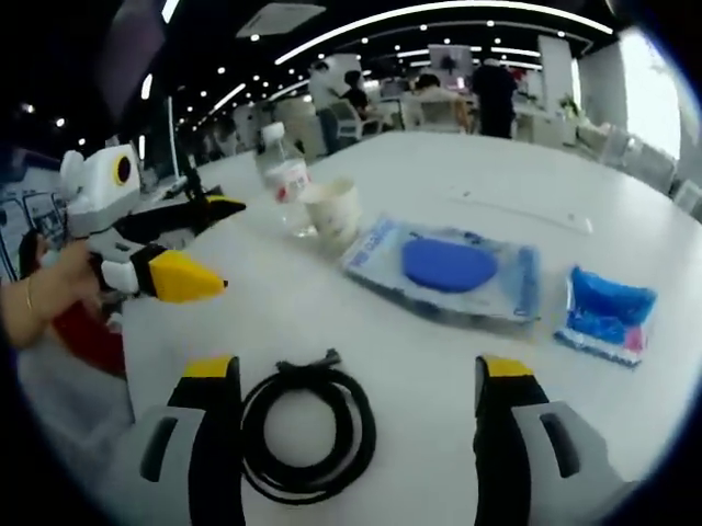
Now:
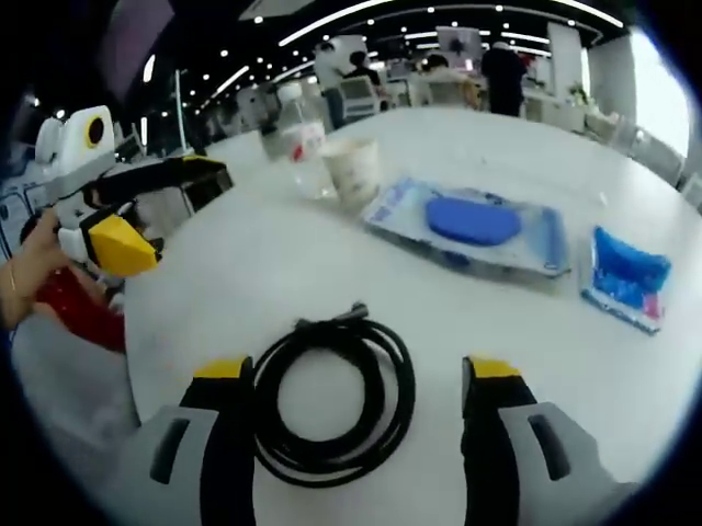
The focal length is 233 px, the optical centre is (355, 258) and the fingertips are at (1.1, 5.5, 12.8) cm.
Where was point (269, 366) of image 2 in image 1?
[256, 402]
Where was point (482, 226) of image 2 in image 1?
[455, 271]
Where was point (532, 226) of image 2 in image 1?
[507, 268]
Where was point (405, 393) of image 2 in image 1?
[367, 433]
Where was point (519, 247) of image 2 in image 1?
[492, 292]
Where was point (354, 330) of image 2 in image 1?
[326, 376]
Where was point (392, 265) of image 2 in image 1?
[366, 313]
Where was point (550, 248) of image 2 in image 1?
[522, 293]
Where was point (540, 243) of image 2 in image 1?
[513, 288]
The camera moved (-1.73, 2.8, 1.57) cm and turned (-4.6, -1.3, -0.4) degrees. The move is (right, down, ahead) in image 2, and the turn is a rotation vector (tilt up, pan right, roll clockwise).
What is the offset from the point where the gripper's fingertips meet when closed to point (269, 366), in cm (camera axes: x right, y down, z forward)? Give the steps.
Match in image 1: (256, 402)
Lens distortion: too large to triangulate
Estimated depth ≈ 14.3 cm
Right of the camera ≈ -6.0 cm
Down from the camera ≈ 7.6 cm
Offset = (right, down, depth) - fingertips = (-6.0, 7.6, 14.3) - (1.1, 5.5, 12.8) = (-7.1, 2.1, 1.5) cm
Would closing now pinch that exact spot? no
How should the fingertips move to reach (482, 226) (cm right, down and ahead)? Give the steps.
Match in image 1: (455, 271)
Lens distortion: too large to triangulate
Estimated depth ≈ 19.9 cm
Right of the camera ≈ 12.2 cm
Down from the camera ≈ -3.1 cm
Offset = (right, down, depth) - fingertips = (12.2, -3.1, 19.9) - (1.1, 5.5, 12.8) = (11.1, -8.6, 7.1) cm
Would closing now pinch that exact spot? no
